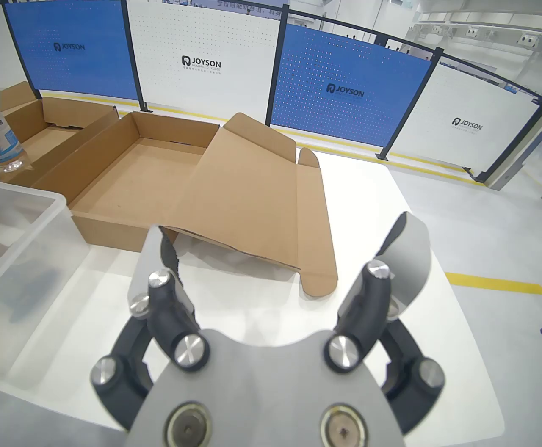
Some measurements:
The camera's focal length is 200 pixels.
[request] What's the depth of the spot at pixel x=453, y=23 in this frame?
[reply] That's 1.95 metres.
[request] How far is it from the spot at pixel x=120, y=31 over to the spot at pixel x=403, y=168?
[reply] Around 3.32 metres, point to point.
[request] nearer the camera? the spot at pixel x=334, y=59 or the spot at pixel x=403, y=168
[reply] The spot at pixel x=334, y=59 is in front.
